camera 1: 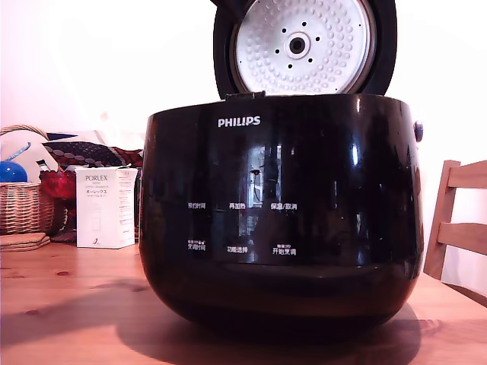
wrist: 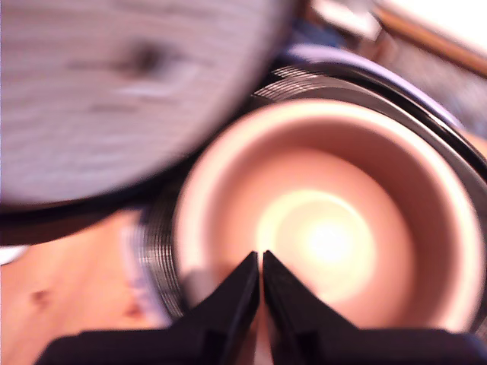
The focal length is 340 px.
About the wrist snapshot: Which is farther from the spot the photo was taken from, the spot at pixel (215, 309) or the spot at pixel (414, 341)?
The spot at pixel (215, 309).
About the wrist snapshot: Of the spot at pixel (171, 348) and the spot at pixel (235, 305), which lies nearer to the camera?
The spot at pixel (171, 348).
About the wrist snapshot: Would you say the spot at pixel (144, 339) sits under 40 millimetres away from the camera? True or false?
False.
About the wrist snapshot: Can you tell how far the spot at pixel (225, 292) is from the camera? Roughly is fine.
97 millimetres.
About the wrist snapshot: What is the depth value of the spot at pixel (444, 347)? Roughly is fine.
53 millimetres.
